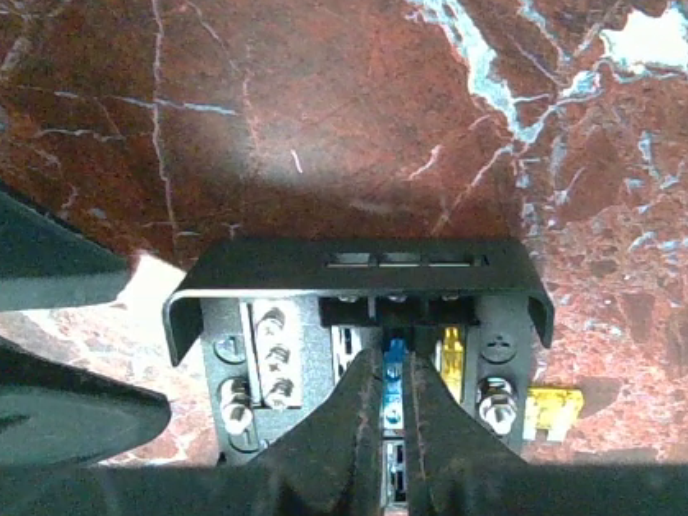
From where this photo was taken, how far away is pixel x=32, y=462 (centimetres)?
Around 13.3 cm.
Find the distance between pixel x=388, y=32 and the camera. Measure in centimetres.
I'd say 15.0 cm.
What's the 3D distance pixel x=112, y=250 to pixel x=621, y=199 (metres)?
I get 0.132 m.
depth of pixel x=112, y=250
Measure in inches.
The depth is 6.8 in.
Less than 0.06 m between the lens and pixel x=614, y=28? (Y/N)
N
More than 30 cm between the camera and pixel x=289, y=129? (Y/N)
N
